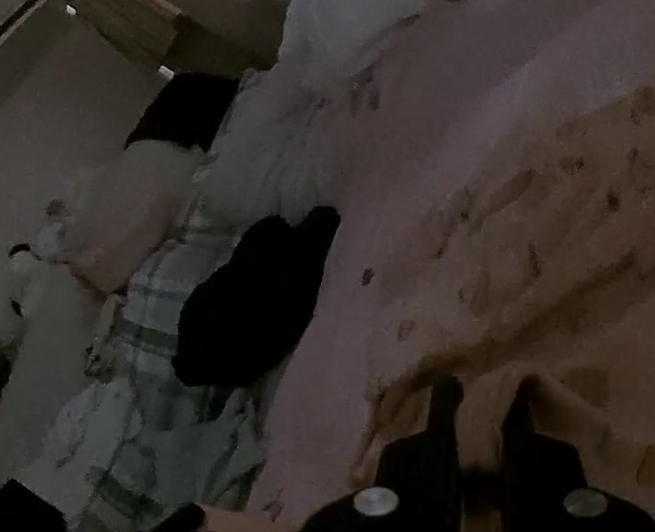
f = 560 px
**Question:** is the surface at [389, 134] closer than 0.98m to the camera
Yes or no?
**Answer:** yes

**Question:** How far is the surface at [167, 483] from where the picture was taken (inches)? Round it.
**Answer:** Around 31in.

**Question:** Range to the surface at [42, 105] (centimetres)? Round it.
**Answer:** The surface at [42, 105] sits about 160cm away.

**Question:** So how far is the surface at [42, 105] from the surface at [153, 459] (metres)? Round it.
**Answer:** Looks like 1.29m.

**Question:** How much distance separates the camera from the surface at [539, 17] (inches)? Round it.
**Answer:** I'd estimate 19in.

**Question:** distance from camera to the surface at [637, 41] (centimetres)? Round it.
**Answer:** Maybe 34cm.

